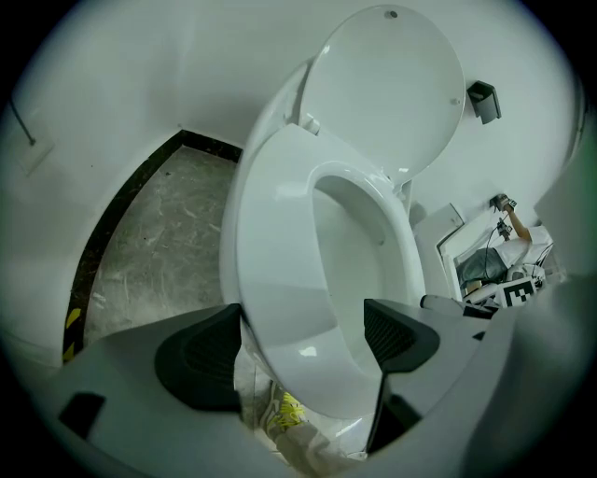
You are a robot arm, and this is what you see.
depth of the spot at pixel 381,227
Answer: 337 millimeters from the camera.
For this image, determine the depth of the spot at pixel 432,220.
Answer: The camera is 721 millimeters from the spot at pixel 432,220.
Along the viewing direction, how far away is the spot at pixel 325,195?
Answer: The camera is 325 millimeters from the spot at pixel 325,195.
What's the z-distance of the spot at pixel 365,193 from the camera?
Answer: 277 millimeters or so.
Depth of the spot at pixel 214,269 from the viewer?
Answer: That's 428 millimeters.
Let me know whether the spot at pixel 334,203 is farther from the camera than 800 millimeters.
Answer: no
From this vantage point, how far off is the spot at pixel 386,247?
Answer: 331 millimeters from the camera.
